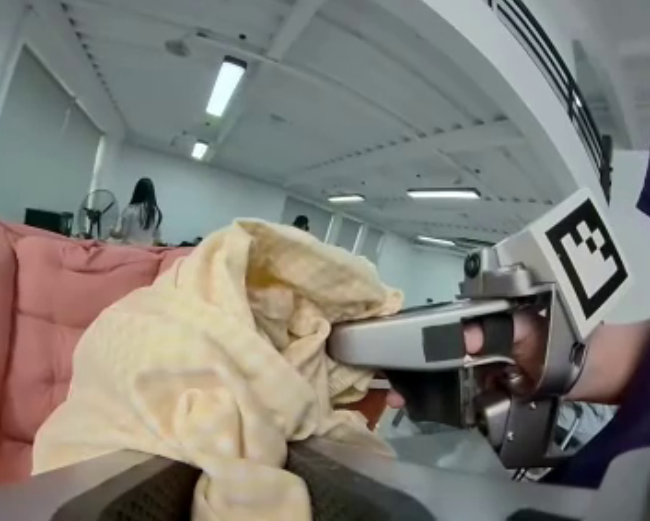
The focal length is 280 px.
The spot at pixel <251, 161> is at a depth of 17.7 feet.
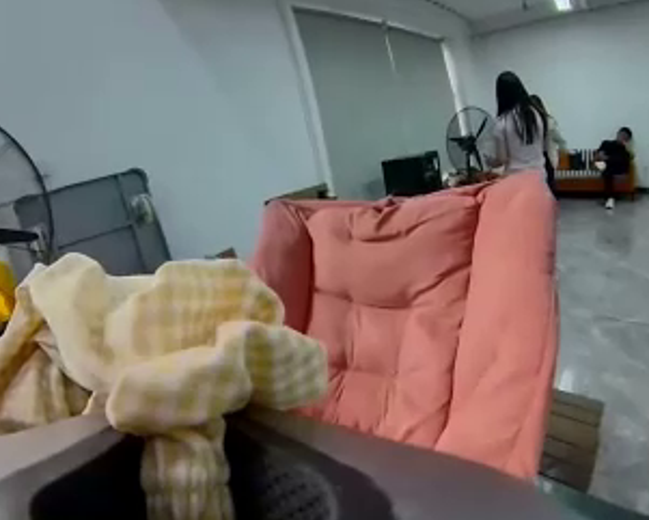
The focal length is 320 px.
The chair near <430, 311> is at a depth of 2.3 feet.
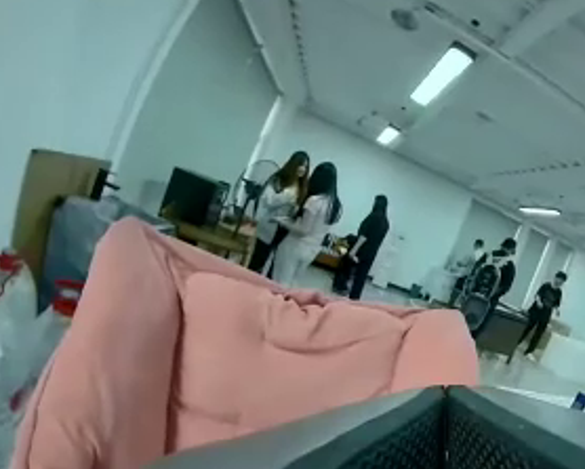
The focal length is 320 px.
The spot at pixel <329, 352> is at a depth of 1.7 feet.
